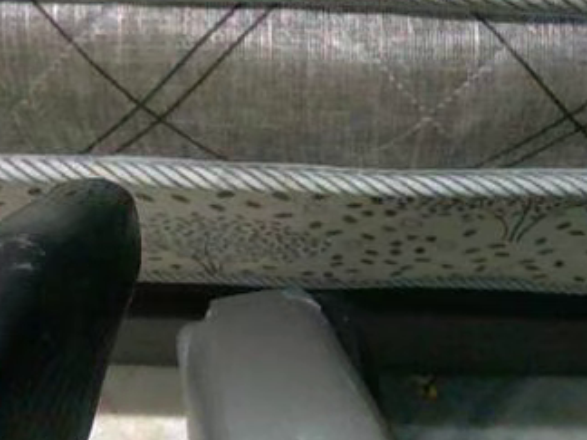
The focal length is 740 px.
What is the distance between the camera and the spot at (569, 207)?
about 26 centimetres
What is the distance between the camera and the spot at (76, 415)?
about 8 centimetres
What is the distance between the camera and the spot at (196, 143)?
about 25 centimetres
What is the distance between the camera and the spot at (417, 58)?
about 23 centimetres
